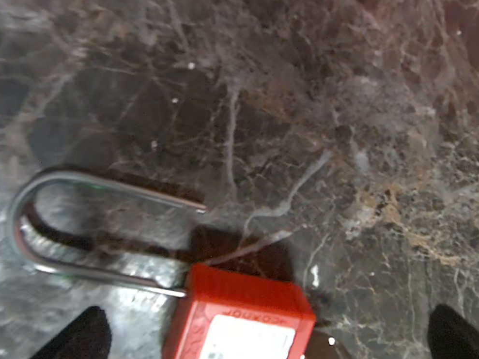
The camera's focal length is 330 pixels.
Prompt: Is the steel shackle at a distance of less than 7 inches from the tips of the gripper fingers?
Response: yes

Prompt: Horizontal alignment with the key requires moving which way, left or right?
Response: right

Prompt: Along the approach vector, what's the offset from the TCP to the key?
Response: 0.9 inches

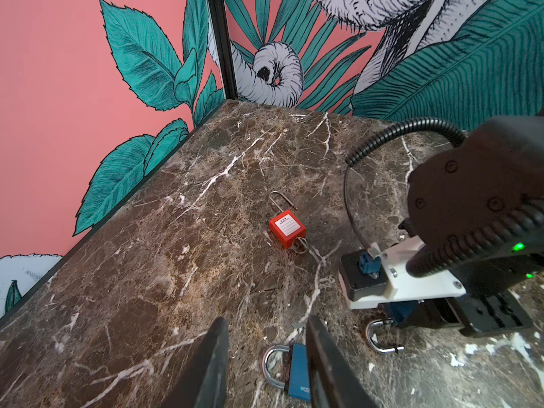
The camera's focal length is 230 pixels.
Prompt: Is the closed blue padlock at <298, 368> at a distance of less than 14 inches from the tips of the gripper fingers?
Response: yes

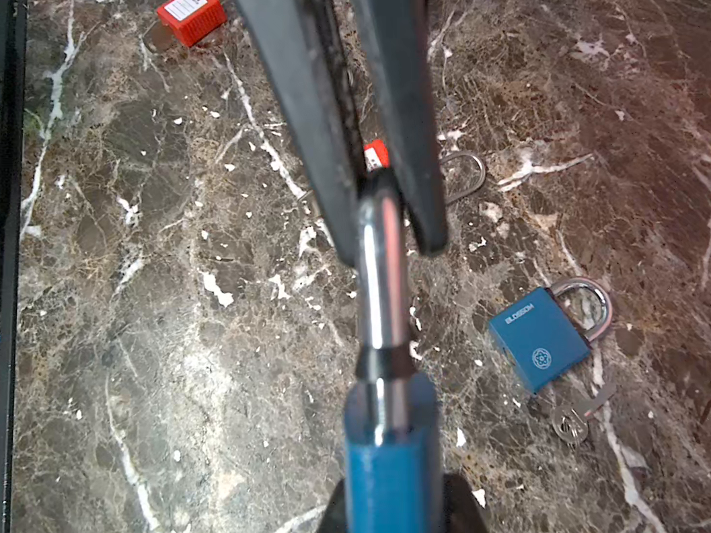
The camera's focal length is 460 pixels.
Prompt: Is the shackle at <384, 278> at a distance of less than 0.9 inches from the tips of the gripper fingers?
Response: no

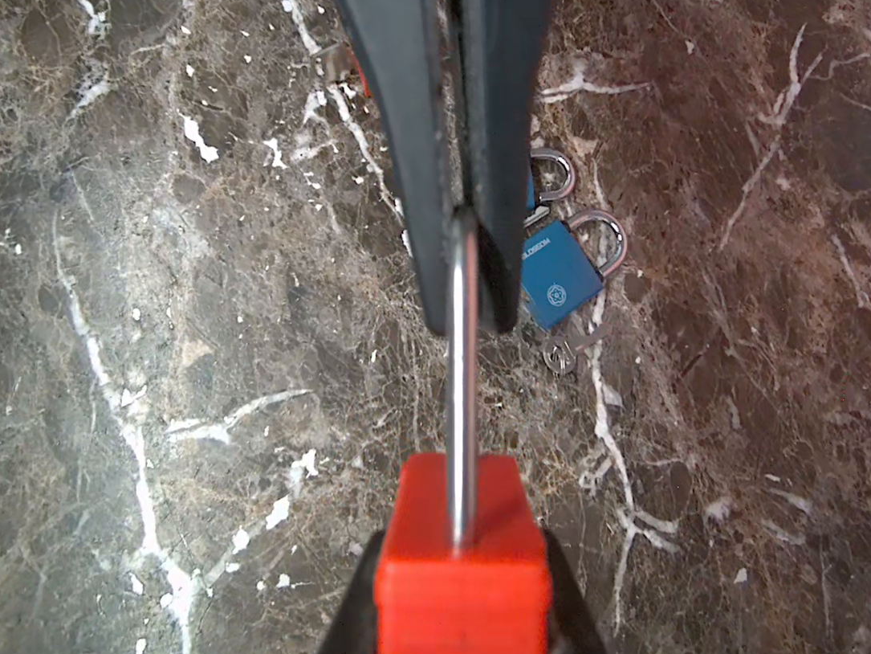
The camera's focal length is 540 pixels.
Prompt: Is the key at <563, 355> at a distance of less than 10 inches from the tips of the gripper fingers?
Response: yes

